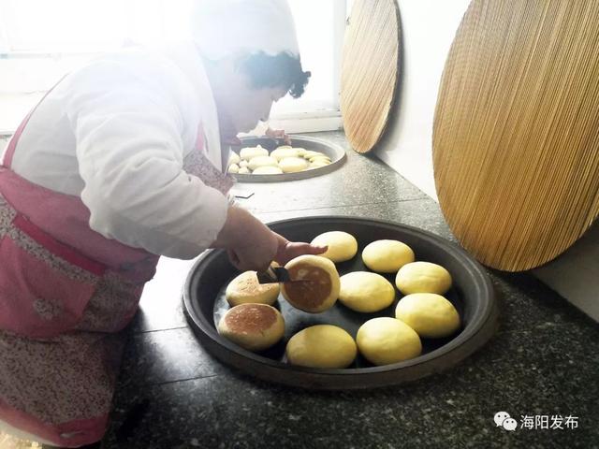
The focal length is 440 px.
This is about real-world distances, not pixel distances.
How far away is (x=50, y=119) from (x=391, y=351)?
1.99 ft

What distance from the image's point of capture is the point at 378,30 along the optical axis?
4.96 feet

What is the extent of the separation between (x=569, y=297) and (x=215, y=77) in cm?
71

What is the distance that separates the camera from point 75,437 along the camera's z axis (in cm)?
80

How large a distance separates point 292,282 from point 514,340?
38 centimetres

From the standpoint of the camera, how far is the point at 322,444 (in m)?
0.52

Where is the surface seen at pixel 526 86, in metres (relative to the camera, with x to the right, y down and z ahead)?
(0.39, -0.24, 0.75)

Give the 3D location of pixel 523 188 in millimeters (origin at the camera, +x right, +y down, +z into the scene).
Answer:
(389, -63, 763)

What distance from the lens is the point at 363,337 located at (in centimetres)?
73

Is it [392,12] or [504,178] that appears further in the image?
[392,12]

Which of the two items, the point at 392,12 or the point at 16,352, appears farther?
the point at 392,12

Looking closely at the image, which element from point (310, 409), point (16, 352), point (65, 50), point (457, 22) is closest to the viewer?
point (310, 409)

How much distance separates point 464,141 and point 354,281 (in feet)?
1.26

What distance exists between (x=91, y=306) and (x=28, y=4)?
2062 millimetres

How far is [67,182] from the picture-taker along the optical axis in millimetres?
646

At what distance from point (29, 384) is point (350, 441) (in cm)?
58

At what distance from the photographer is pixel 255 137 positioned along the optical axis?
2.03 meters

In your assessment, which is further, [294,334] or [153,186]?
[294,334]

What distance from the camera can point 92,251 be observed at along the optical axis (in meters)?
0.71

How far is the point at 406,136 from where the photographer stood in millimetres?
1394

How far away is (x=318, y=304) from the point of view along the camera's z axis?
2.66ft

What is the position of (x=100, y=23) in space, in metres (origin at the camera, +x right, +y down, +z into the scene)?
(-1.01, -1.02, 2.23)

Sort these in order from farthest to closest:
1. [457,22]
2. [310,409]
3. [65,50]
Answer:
[65,50]
[457,22]
[310,409]
